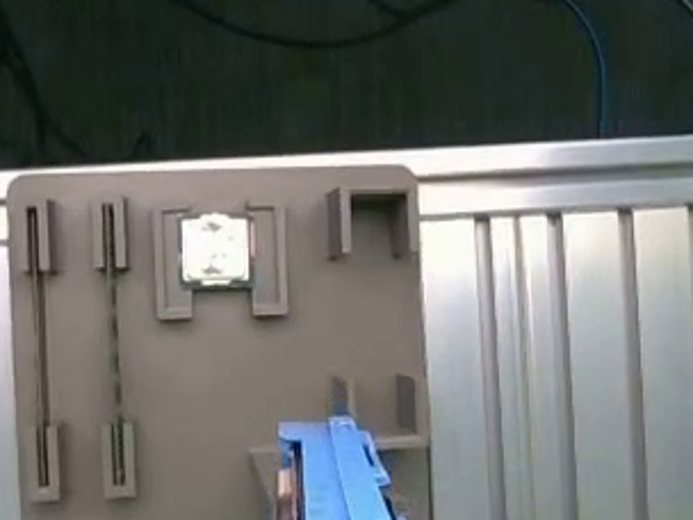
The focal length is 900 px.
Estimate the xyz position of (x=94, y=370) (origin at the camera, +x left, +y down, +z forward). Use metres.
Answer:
(0.126, 0.055, 0.442)

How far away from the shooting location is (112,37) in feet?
4.21

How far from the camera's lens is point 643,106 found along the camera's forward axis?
1.40 meters

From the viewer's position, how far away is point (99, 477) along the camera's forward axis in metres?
0.44

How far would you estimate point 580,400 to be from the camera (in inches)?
19.29

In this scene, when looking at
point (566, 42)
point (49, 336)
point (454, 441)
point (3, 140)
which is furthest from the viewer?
point (566, 42)

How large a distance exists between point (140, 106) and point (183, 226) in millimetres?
891

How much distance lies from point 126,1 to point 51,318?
95.0cm

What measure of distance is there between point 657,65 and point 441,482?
1.10m

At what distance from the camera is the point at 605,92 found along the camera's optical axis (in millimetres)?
1391

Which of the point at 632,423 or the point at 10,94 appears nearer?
the point at 632,423

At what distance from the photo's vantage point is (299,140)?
131.6 cm

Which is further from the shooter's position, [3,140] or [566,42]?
[566,42]

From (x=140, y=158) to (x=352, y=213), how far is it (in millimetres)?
871

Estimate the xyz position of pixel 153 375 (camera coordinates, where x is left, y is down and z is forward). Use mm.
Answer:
(97, 58, 446)

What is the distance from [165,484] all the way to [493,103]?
3.370 feet

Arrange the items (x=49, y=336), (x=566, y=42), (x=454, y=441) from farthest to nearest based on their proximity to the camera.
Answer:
1. (x=566, y=42)
2. (x=454, y=441)
3. (x=49, y=336)

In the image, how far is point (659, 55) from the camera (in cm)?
140.7

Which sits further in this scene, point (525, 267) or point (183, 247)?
point (525, 267)

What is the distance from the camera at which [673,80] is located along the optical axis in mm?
1408

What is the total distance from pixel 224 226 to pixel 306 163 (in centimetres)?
5.7

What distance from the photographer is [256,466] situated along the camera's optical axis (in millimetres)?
446

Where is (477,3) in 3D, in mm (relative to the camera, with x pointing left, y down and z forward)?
(-191, -376, 1370)
